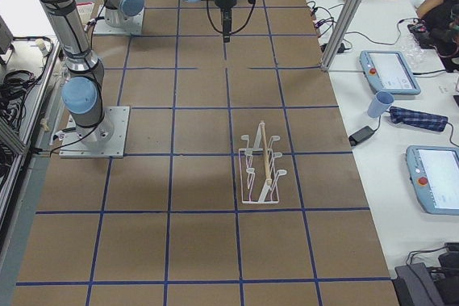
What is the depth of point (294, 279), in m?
0.946
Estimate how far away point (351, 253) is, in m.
0.982
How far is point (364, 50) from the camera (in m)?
1.561
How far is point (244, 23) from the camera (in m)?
1.597
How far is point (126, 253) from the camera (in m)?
0.994
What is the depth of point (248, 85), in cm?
136.4
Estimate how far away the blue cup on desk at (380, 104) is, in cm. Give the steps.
Actual span ≈ 12.0 cm
Opposite edges: (374, 117), (387, 92)
Span in pixels = √((387 - 374)² + (117 - 92)²) = 28 px
Focal length ≈ 300 px
Distance from the camera = focal length · actual span / span in pixels = 300 · 12.0 / 28 = 128.6 cm
